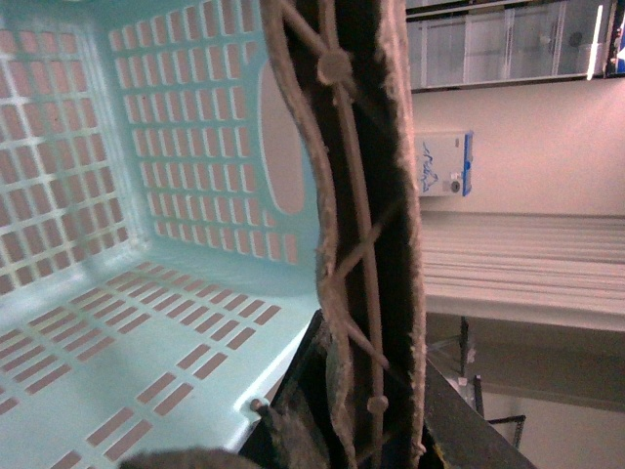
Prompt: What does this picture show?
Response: A wrist or gripper camera view shows a pale teal plastic basket with slotted sides, a dark gripper part in front of it, and a pale wall with a white box behind.

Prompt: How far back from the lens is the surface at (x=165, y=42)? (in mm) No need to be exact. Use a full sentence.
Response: The depth at the surface at (x=165, y=42) is 278 millimetres.

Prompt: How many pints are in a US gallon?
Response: There are 8 pints in a US gallon.

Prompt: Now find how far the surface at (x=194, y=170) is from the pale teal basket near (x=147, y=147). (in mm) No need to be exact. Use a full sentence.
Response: The distance separating the pale teal basket near (x=147, y=147) and the surface at (x=194, y=170) is roughly 48 millimetres.

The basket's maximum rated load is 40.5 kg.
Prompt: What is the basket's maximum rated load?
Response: 40.5 kg

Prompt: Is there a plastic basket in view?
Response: Yes, there is a plastic basket in view.

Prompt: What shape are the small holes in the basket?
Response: The small holes are roughly rectangular.

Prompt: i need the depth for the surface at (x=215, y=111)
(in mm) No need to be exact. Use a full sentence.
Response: From the lens, the surface at (x=215, y=111) is about 284 millimetres away.

